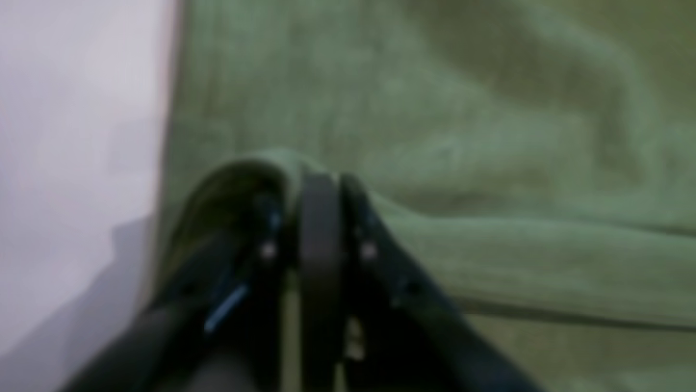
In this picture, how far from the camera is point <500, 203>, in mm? 172 mm
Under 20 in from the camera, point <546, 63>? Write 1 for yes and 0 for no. 1
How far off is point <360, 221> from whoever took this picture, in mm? 103 mm
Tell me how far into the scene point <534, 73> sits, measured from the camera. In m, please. 0.19 m
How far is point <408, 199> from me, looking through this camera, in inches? 6 in
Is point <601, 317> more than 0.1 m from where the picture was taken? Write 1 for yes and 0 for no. 1
